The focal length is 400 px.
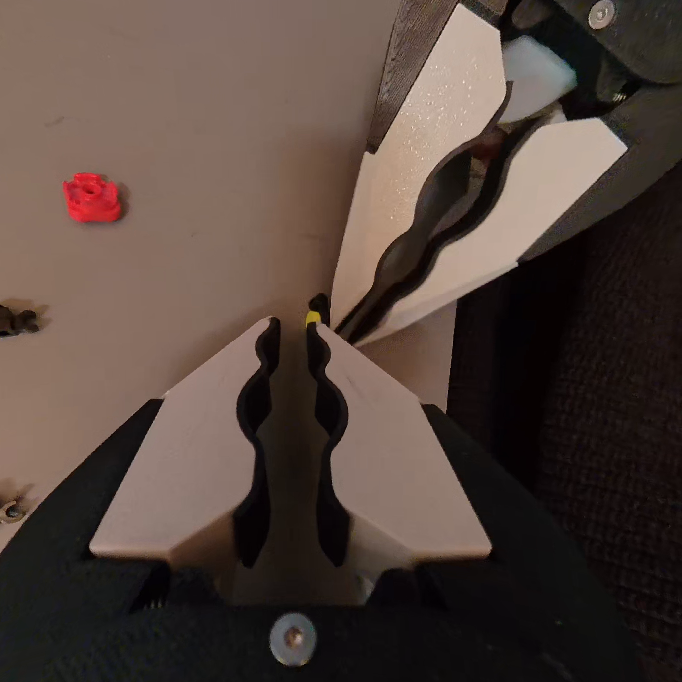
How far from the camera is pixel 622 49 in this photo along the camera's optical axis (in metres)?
0.12

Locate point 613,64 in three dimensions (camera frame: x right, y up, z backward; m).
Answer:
(0.071, 0.073, -0.121)

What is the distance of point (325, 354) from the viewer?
117 mm

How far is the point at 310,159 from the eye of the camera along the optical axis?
0.18 m

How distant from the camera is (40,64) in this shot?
0.435ft

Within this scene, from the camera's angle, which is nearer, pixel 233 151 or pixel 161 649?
pixel 161 649

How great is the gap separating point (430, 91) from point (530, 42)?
3.7 centimetres

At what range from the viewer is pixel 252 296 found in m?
0.15

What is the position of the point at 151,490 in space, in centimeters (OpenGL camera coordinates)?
(-3.5, -2.8, -6.9)

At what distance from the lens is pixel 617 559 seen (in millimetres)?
138

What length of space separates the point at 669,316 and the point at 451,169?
11.8cm

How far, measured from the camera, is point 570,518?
5.86 inches

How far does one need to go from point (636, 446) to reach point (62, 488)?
0.584ft

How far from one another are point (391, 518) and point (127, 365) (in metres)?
0.10

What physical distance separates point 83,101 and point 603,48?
159 mm

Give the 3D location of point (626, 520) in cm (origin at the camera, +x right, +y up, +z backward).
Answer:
(9.4, -6.1, -14.2)

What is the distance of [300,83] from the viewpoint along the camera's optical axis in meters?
0.19

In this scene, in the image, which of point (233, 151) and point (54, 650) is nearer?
point (54, 650)

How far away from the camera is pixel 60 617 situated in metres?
0.05

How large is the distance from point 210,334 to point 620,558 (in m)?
0.16

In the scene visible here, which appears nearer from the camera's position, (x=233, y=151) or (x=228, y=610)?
(x=228, y=610)
